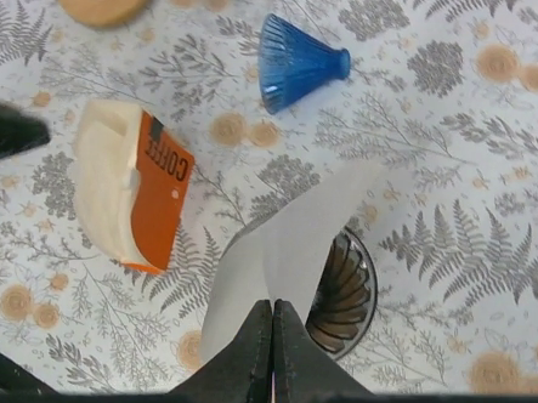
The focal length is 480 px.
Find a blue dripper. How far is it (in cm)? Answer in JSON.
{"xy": [298, 64], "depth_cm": 45.0}
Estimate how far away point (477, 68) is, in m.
0.489
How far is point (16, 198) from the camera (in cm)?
54.7
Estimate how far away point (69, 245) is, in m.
0.528
